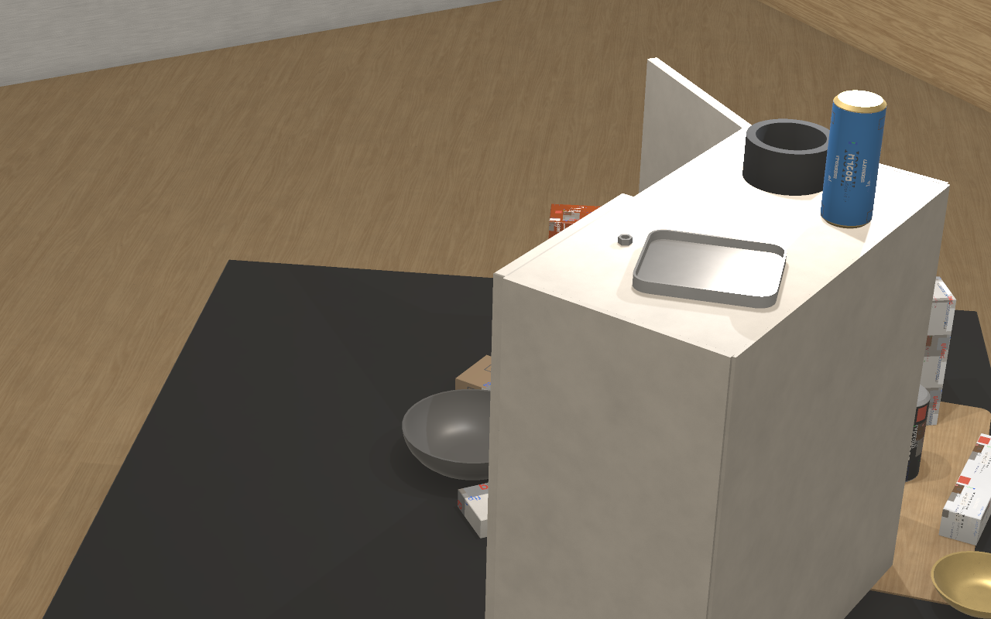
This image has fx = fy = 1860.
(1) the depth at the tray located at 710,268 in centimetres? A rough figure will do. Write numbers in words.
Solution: one hundred eighty-two centimetres
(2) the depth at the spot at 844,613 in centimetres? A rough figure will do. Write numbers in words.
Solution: two hundred sixteen centimetres
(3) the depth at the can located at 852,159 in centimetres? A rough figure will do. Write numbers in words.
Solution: one hundred eighty-seven centimetres
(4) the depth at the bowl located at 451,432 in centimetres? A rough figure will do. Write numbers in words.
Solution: two hundred forty-eight centimetres
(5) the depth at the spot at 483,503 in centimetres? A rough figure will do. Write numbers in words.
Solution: two hundred thirty-one centimetres
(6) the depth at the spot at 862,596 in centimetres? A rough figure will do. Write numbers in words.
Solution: two hundred twenty centimetres
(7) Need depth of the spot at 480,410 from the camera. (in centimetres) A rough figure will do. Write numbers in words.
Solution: two hundred fifty centimetres
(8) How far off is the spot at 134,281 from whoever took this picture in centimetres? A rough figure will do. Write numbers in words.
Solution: four hundred thirty-one centimetres
